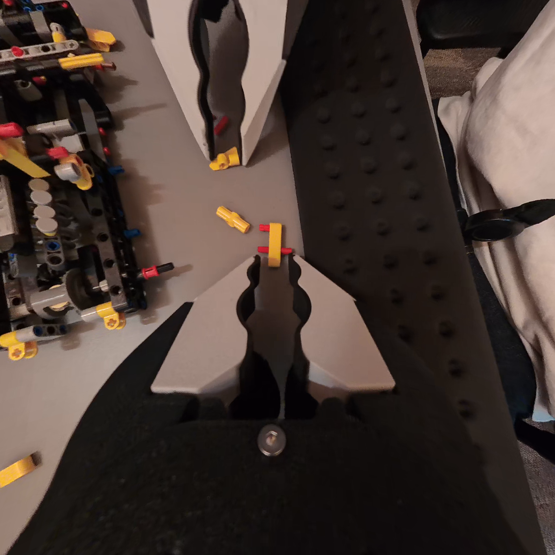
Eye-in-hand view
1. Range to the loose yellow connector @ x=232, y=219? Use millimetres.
Around 160 millimetres
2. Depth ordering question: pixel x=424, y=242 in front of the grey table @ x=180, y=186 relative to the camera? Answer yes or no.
Yes
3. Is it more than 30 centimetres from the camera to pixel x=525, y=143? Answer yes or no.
No
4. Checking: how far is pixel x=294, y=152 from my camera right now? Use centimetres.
Around 16.9 centimetres
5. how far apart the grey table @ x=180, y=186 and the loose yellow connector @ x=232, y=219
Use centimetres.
Around 4.9 centimetres
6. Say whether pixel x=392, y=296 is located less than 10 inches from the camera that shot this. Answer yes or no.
Yes
